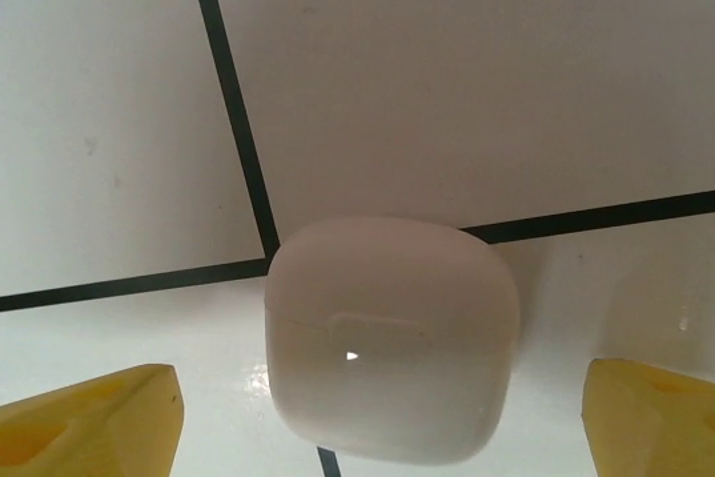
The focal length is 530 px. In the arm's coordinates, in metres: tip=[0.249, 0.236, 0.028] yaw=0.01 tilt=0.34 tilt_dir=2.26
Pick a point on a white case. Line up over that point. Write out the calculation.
White case: at (393, 336)
Going straight down, the gripper lands at: (381, 388)
Gap right in the image ~ 0.003 m
Gap up in the image ~ 0.010 m
Image right, in the arm's axes = (cos(yaw), sin(yaw)) = (cos(0.01), sin(0.01)) = (1.000, 0.010)
Image up, in the arm's axes = (-sin(yaw), cos(yaw)) = (-0.010, 1.000)
Move = gap right * image right + gap up * image up = 0.003 * (1.000, 0.010) + 0.010 * (-0.010, 1.000) = (0.003, 0.010) m
Target = tip + move = (0.249, 0.236) + (0.003, 0.010) = (0.252, 0.246) m
Distance to move = sqrt(0.003**2 + 0.010**2) = 0.010 m
Lined up before the move (within 0.02 m)? 0.010 < 0.02, so yes
